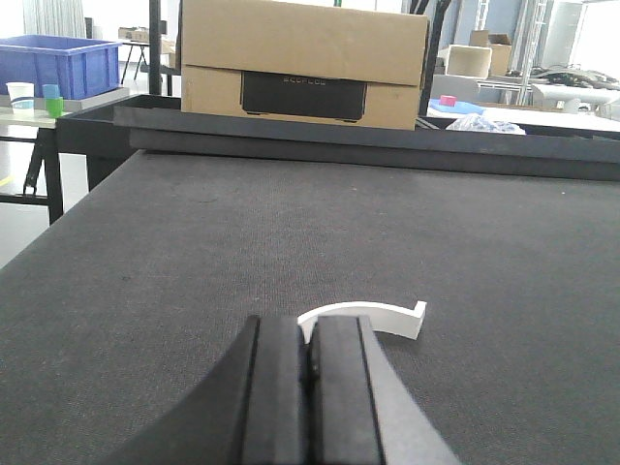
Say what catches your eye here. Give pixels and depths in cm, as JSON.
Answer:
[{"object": "blue bin", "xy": [59, 60], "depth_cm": 139.4}]

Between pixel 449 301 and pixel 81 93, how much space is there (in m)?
1.378

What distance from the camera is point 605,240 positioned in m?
0.667

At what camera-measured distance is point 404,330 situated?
39.9 cm

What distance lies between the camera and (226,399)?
7.9 centimetres

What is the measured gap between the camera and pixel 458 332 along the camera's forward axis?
16.33 inches

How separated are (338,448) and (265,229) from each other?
0.537m

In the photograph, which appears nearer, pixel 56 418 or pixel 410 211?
pixel 56 418

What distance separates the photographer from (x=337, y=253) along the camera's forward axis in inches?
21.68

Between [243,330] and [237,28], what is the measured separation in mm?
869

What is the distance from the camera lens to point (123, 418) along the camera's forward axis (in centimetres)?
29.4

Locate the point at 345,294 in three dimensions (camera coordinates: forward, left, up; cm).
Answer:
(46.4, -4.4, -7.9)

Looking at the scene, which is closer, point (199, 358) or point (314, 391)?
point (314, 391)

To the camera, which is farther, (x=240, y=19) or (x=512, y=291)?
(x=240, y=19)

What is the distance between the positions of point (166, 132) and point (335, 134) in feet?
1.057

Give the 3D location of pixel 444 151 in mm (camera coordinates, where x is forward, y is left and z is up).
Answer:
(953, -287, 120)

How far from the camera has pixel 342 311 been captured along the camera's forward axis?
402mm

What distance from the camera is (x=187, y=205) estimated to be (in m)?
0.664
